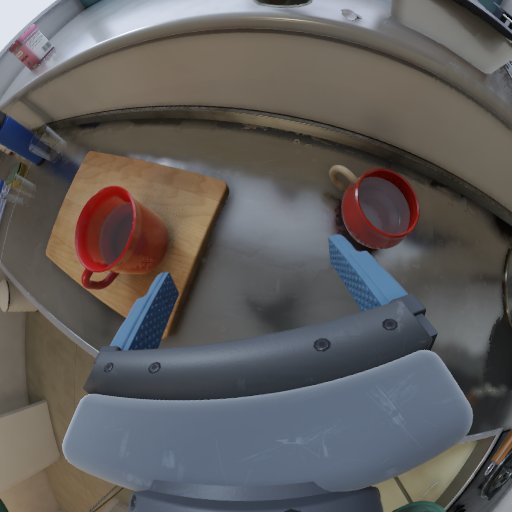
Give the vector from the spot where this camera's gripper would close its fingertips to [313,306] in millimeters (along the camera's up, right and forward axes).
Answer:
(-62, 83, 145)

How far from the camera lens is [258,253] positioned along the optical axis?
316mm

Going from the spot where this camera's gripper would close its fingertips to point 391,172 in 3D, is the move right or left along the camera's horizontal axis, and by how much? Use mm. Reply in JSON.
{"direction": "right", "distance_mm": 178}

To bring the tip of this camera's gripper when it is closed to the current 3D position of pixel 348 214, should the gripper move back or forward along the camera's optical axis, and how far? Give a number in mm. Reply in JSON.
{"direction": "forward", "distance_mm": 111}

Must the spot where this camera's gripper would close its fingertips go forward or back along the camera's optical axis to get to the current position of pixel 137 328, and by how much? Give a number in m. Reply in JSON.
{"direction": "back", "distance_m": 0.053}

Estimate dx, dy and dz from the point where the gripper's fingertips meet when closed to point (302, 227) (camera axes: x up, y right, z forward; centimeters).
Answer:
(4.8, 7.1, 16.3)

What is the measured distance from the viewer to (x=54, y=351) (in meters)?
1.182

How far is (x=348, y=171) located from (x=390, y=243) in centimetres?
10.4

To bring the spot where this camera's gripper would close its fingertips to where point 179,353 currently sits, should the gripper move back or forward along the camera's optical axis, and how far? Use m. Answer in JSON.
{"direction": "back", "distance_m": 0.089}

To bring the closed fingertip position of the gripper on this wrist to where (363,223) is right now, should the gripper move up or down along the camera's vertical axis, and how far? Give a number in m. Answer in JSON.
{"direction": "up", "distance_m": 0.046}

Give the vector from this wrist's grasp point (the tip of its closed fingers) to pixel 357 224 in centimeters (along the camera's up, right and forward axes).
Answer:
(4.6, 12.8, 10.1)

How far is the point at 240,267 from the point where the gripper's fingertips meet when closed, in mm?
165

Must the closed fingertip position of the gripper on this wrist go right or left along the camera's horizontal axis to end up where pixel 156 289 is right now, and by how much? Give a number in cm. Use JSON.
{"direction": "left", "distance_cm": 5.8}

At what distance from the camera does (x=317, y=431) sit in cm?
3.5

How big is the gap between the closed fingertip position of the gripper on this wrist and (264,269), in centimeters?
16.1

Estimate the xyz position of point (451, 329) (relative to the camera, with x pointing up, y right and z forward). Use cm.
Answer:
(-12.3, 32.6, 26.4)

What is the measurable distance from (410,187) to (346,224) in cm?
10.3

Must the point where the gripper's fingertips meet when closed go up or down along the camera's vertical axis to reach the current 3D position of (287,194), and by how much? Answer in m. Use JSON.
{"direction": "up", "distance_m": 0.099}

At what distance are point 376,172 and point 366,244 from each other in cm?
9.5

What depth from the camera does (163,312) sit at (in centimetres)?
13.0
